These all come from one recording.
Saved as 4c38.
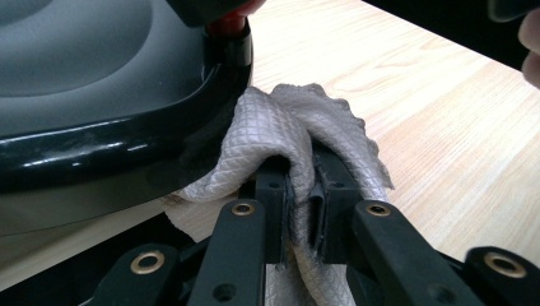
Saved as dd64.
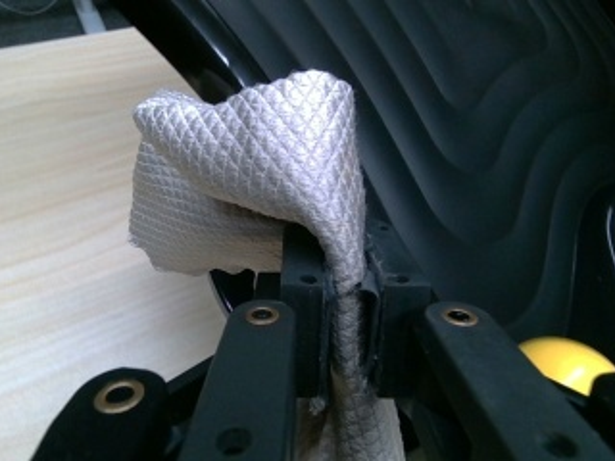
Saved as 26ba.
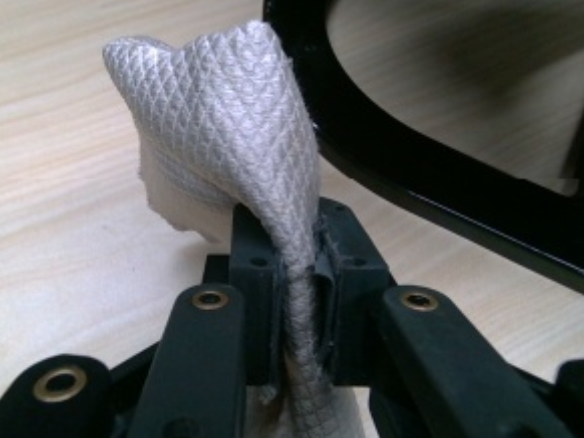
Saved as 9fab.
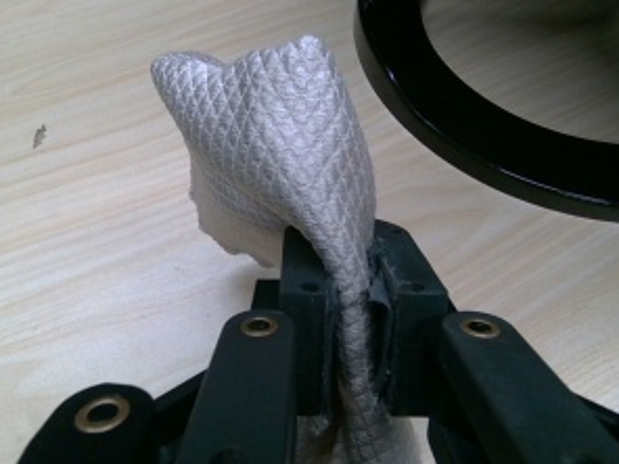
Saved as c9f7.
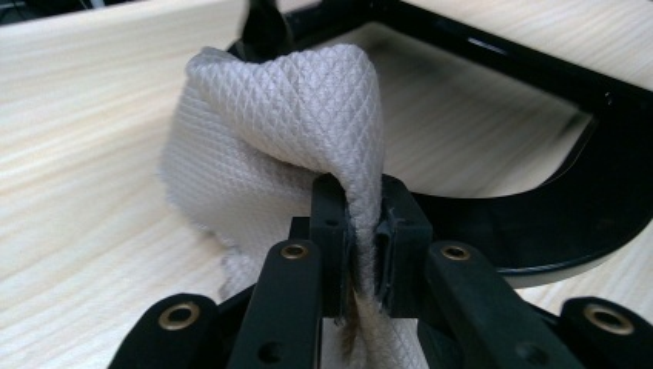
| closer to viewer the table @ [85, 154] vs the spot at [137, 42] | table @ [85, 154] |
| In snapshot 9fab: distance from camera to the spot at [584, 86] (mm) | 261 |
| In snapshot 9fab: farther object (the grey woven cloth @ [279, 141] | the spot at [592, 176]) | spot at [592, 176] |
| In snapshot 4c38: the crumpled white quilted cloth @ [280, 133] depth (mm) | 85 |
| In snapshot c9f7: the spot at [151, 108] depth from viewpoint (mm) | 204 |
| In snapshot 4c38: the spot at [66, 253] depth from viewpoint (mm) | 154 |
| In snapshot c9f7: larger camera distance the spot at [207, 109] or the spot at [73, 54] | spot at [73, 54] |
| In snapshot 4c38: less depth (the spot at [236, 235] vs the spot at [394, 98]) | spot at [236, 235] |
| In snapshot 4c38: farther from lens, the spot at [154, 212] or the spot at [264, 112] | spot at [154, 212] |
